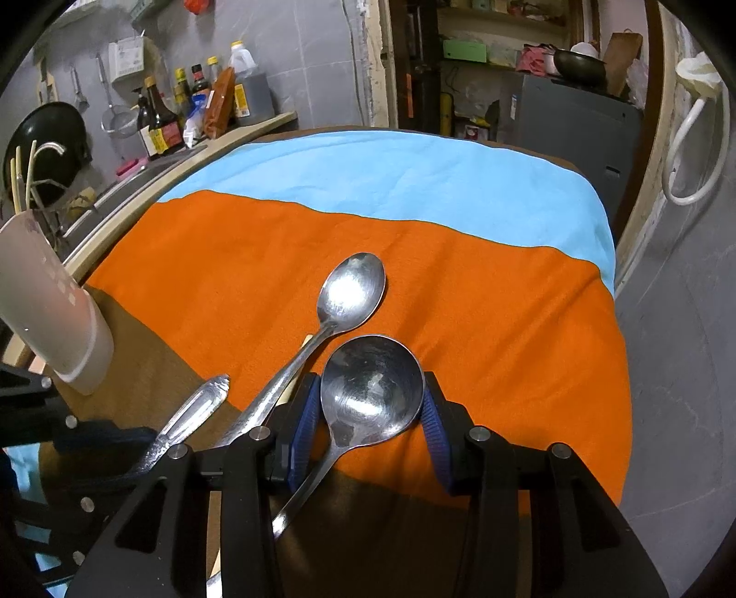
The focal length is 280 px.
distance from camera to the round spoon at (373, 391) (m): 0.106
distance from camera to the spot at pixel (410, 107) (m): 1.065
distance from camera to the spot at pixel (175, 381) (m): 0.124
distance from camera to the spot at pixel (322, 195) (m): 0.227
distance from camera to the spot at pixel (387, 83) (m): 0.500
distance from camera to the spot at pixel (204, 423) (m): 0.109
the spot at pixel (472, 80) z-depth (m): 1.205
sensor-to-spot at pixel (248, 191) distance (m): 0.247
